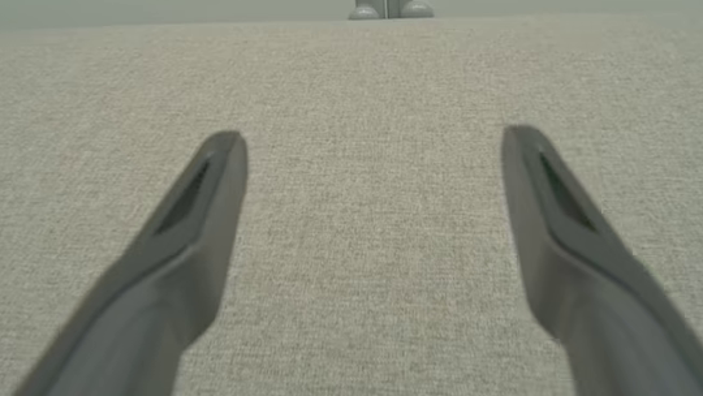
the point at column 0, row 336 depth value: 250 millimeters
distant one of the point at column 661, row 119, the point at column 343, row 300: the point at column 661, row 119
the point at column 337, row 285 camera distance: 256 millimeters
